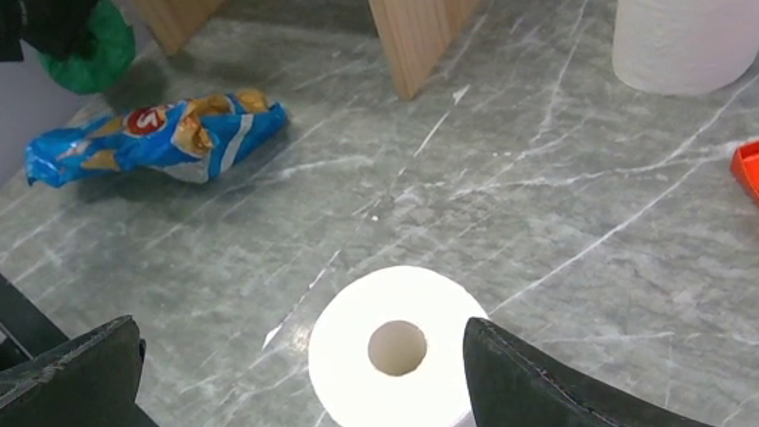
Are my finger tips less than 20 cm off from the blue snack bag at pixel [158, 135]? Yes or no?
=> no
